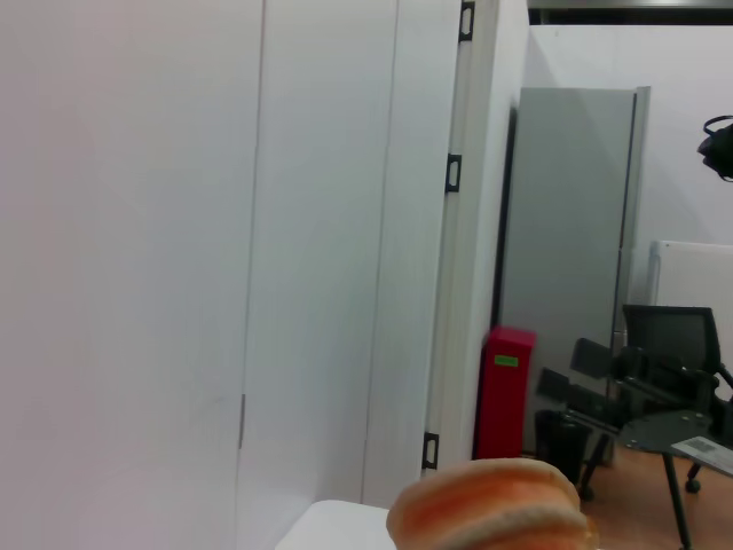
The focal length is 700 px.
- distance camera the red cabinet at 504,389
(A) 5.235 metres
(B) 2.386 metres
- (B)
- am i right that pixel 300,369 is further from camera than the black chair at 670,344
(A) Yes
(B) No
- (B)
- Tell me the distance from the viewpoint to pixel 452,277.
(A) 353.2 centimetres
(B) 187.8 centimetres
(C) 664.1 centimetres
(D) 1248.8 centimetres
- (B)
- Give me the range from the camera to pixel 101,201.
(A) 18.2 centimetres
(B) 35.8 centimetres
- (B)
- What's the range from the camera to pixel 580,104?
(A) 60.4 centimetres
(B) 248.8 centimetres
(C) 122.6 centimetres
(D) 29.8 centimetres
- (B)
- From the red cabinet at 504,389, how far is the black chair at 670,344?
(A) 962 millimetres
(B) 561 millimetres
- (B)
